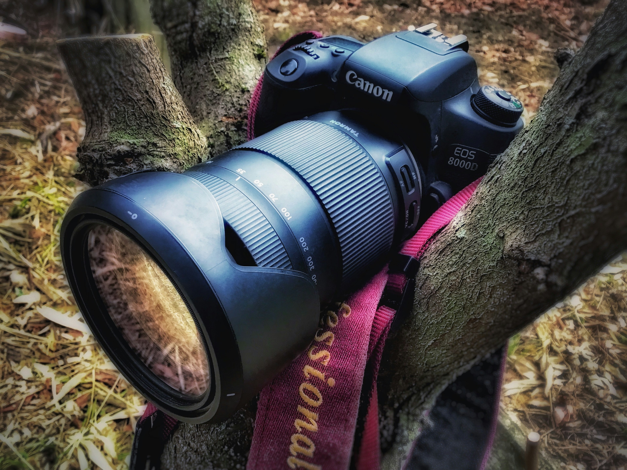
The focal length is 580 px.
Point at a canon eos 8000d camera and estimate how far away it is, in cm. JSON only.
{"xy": [280, 215], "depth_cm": 22.6}
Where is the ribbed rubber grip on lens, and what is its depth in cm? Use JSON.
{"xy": [338, 187], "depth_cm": 24.7}
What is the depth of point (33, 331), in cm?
36.5
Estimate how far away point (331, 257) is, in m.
0.238
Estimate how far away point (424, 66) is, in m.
0.271
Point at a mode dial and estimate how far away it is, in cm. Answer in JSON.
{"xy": [497, 106], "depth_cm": 27.4}
